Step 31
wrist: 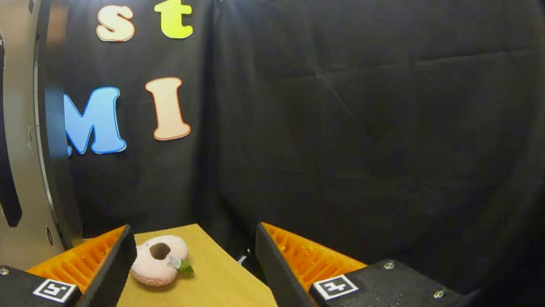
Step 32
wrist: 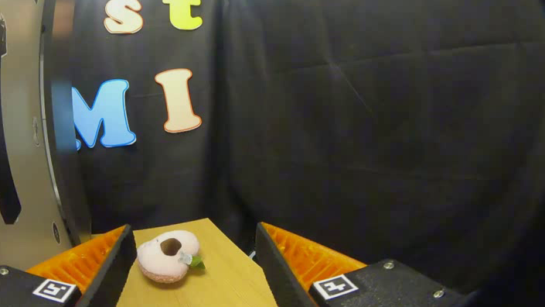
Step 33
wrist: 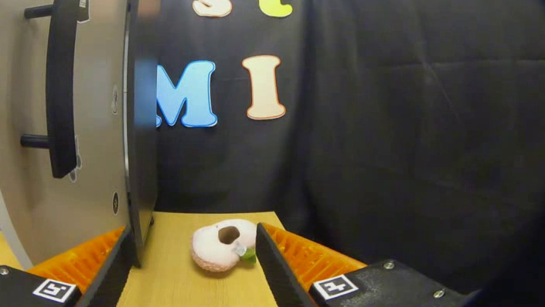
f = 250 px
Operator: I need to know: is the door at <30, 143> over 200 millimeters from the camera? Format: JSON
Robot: {"value": false}
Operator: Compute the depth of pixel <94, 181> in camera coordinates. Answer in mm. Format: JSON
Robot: {"value_mm": 242}
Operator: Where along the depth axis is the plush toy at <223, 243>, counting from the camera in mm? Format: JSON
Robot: {"value_mm": 562}
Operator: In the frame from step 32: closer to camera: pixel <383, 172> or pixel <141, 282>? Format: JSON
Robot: {"value": "pixel <141, 282>"}
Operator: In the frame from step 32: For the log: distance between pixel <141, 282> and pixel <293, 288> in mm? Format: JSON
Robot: {"value_mm": 596}
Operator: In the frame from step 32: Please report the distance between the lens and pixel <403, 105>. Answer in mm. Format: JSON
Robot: {"value_mm": 598}
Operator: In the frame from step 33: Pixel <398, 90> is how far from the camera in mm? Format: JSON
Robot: {"value_mm": 690}
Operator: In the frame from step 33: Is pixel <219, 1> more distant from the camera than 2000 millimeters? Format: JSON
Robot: {"value": false}
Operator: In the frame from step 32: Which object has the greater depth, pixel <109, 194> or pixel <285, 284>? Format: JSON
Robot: {"value": "pixel <109, 194>"}
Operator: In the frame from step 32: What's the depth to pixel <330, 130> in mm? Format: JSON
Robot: {"value_mm": 764}
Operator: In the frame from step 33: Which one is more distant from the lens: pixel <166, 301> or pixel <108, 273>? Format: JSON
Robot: {"value": "pixel <166, 301>"}
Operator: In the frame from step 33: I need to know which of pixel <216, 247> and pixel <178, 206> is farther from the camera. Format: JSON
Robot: {"value": "pixel <178, 206>"}
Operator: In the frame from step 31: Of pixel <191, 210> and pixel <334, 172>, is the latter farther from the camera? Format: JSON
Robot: {"value": false}
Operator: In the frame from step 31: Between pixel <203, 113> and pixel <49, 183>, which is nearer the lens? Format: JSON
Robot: {"value": "pixel <49, 183>"}
